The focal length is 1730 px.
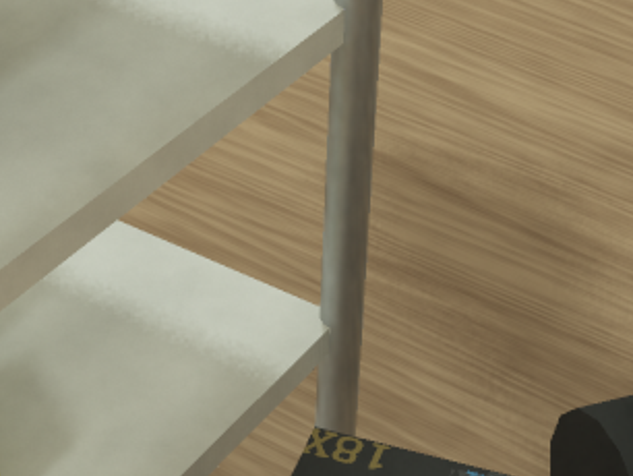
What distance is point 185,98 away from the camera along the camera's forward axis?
68.6 cm

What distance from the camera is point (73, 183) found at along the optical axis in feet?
2.091

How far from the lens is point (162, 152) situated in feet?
2.163

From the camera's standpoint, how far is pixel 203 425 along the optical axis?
797 mm
